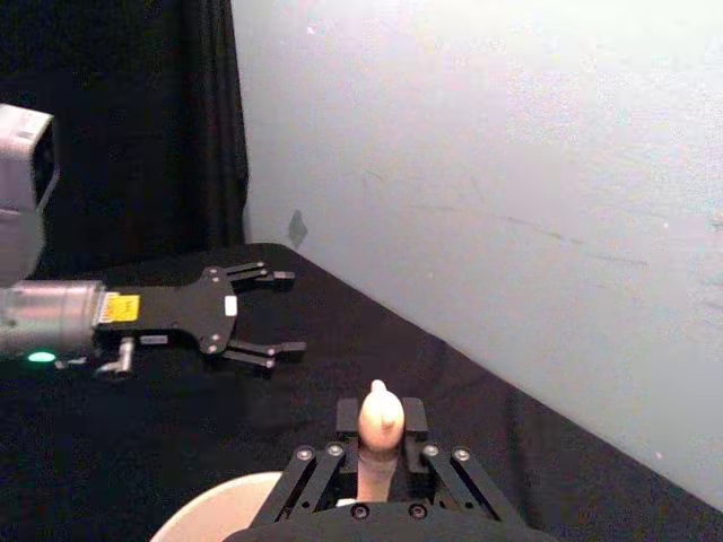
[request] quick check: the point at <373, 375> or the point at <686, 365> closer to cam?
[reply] point at <686, 365>
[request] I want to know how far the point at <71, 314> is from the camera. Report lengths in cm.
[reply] 30.2
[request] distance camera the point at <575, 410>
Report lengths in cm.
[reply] 43.7
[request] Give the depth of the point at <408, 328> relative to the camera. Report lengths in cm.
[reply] 58.5
